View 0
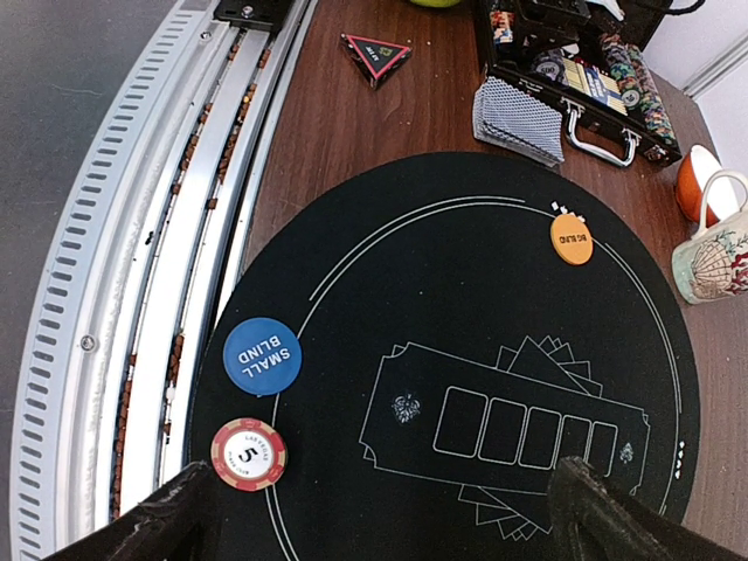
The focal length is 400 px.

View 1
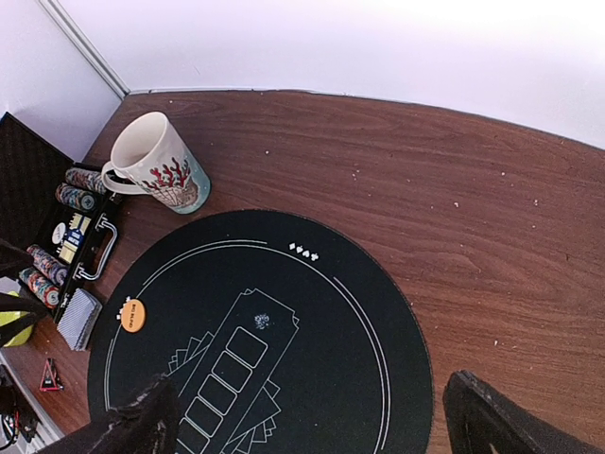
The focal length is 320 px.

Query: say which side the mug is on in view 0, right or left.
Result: right
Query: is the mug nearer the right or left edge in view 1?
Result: left
